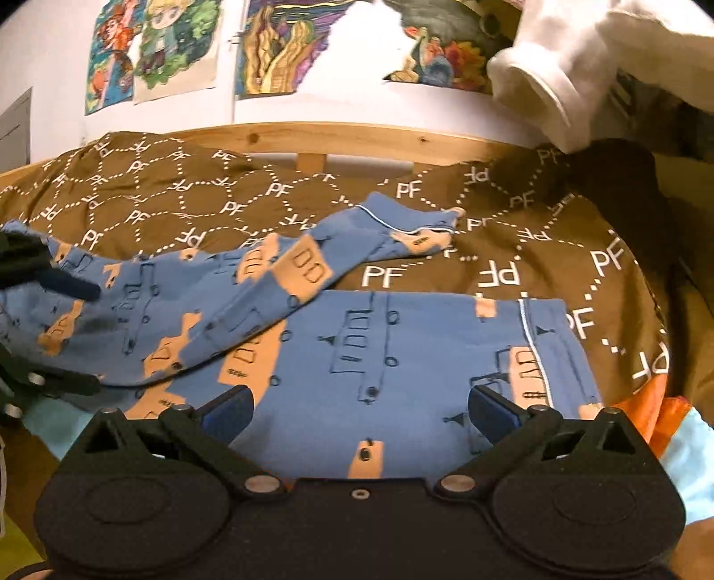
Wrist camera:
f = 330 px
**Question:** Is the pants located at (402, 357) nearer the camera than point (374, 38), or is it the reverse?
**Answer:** The pants located at (402, 357) is the nearer one.

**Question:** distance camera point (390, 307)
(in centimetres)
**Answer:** I'd say 25.6 centimetres.

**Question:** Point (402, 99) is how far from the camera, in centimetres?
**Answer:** 48.7 centimetres.

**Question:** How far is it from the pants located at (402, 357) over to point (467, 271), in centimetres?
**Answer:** Somewhere around 9.8 centimetres.

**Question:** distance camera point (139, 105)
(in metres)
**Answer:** 0.547 metres, roughly.

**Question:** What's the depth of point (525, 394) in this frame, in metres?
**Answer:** Its depth is about 0.173 metres.

